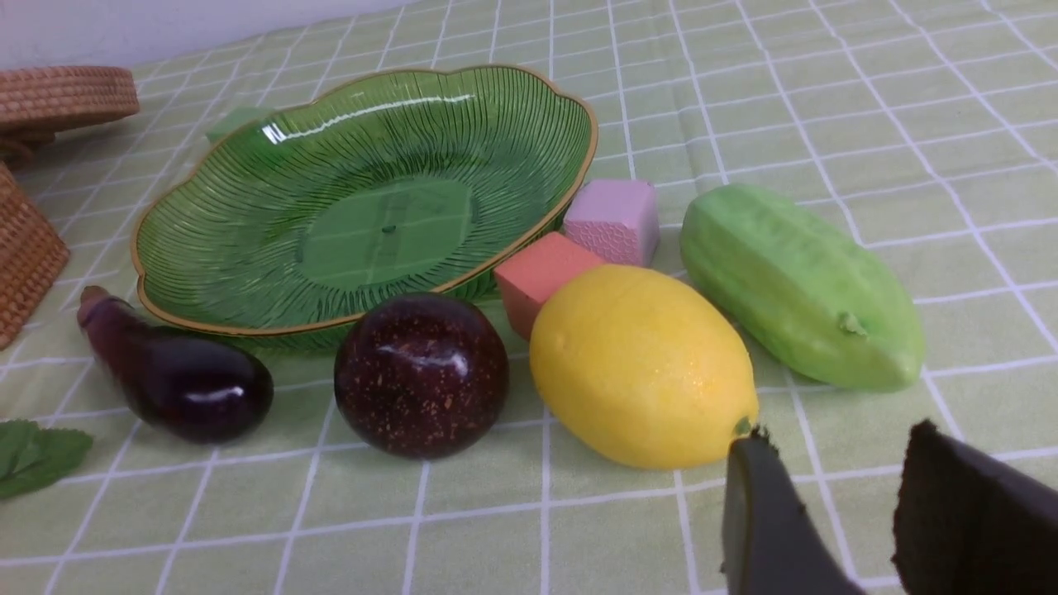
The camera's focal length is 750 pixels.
Q1. To reach the light green gourd starting at the pink foam cube at column 612, row 216, which would be the wrong way to move in the image, right or left?
A1. Left.

Q2. After a 180-degree roll of the camera about its lens axis, is the light green gourd pictured to the right or left of the pink foam cube at column 612, row 216?
A2. Left.

